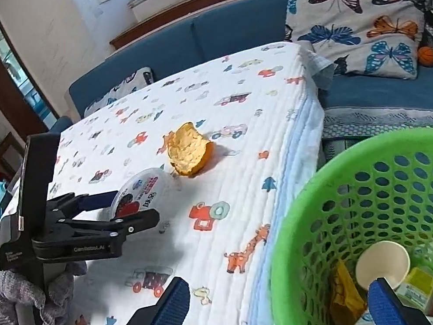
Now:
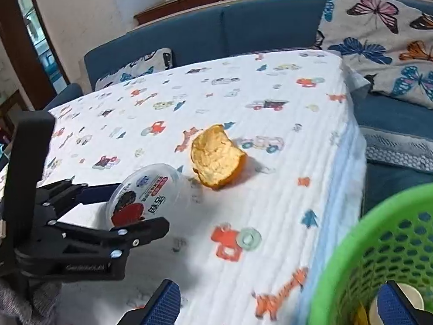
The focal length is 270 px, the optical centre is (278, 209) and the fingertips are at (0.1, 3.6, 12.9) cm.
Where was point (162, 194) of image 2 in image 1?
[153, 191]
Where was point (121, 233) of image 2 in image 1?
[118, 221]
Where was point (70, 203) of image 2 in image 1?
[75, 210]
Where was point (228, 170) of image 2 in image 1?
[199, 158]
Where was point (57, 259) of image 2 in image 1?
[66, 242]
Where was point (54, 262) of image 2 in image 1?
[64, 245]
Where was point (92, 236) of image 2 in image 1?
[94, 225]
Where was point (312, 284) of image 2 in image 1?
[274, 237]
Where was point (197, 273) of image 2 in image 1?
[179, 247]
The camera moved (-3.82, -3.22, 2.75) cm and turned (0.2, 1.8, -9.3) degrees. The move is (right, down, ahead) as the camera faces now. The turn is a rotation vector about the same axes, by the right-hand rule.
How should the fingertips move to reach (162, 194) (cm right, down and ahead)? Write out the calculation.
Match in image 1: (153, 191)
Lens distortion: too large to triangulate
Depth ~ 23.1 cm
Right of the camera ~ -10.7 cm
Down from the camera ~ -1.3 cm
From the fingertips = (right, down, depth) - fingertips = (-10.7, -1.3, 23.1) - (0.1, 3.6, 12.9) = (-10.8, -4.9, 10.2) cm
Is that point where the fingertips would close? no
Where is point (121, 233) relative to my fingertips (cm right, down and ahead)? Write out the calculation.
Match in image 1: (118, 221)
Lens distortion: too large to triangulate
Depth ~ 16.9 cm
Right of the camera ~ -11.3 cm
Down from the camera ~ 1.7 cm
From the fingertips = (right, down, depth) - fingertips = (-11.3, 1.7, 16.9) - (0.1, 3.6, 12.9) = (-11.4, -1.9, 4.0) cm
Is that point where the fingertips would close? no
